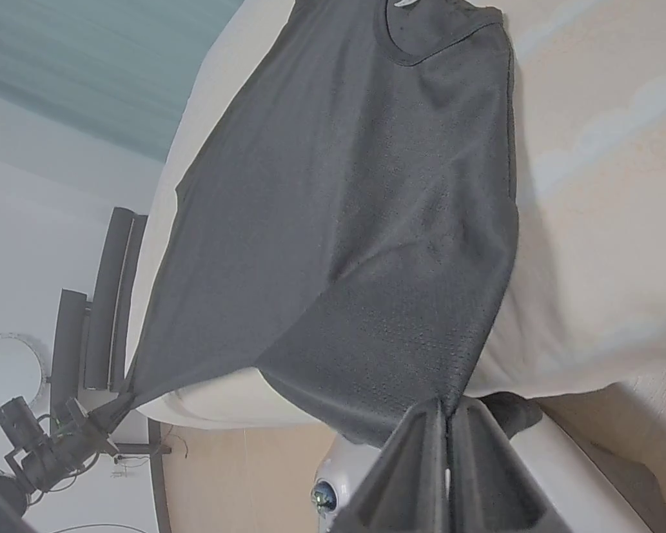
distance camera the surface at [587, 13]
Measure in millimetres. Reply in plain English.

It's about 101 mm away.

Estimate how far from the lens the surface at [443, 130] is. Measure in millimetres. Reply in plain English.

Roughly 154 mm from the viewpoint.

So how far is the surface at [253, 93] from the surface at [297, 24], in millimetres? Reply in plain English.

Roughly 115 mm.

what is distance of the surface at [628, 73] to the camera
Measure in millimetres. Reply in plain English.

85 mm from the camera.

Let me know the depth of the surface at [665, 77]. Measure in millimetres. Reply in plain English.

It's 72 mm away.

